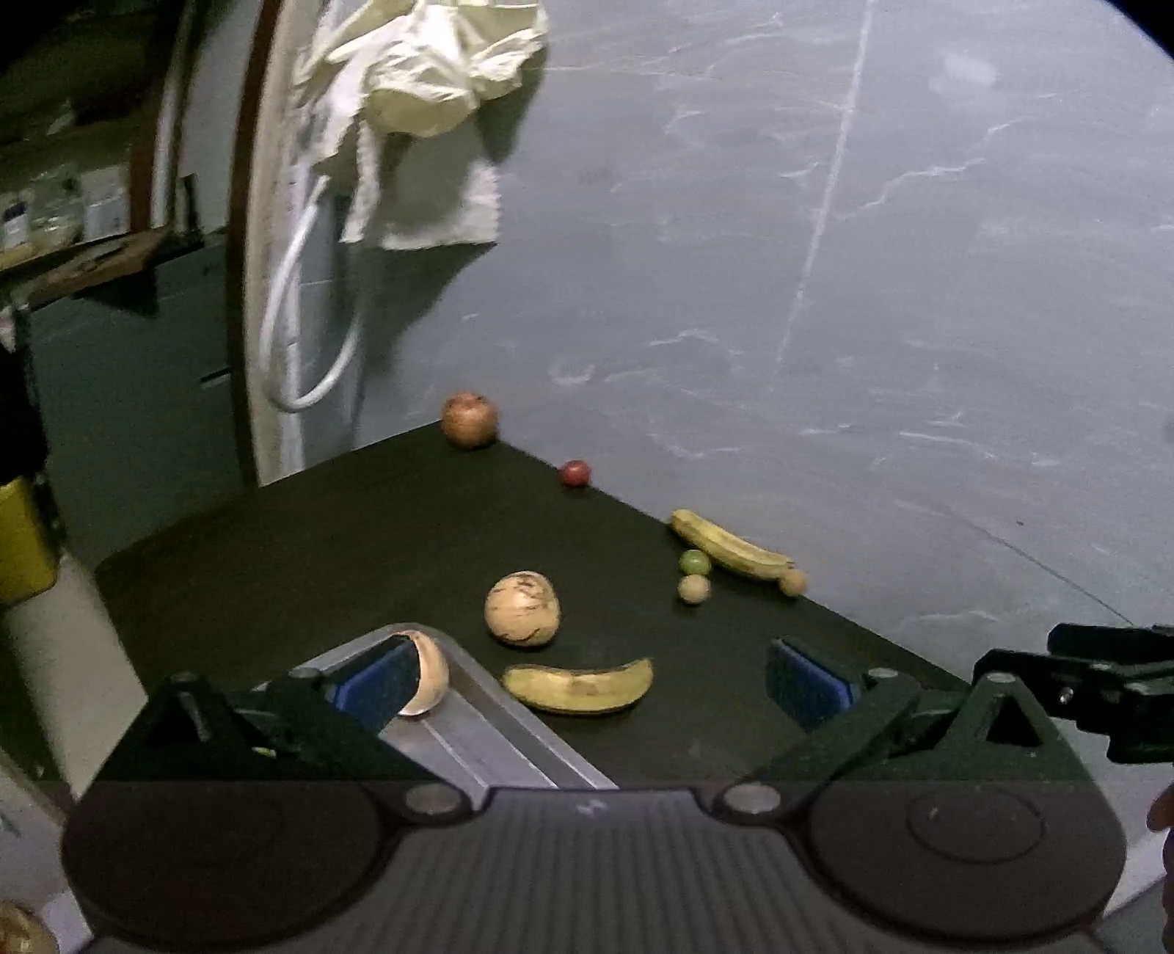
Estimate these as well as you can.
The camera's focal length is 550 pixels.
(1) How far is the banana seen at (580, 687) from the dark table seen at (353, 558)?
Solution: 0.225 meters
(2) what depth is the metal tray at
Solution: 0.317 meters
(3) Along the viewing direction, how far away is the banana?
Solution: 0.335 meters
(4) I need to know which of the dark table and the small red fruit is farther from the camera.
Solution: the small red fruit
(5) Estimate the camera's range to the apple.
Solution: 0.590 meters
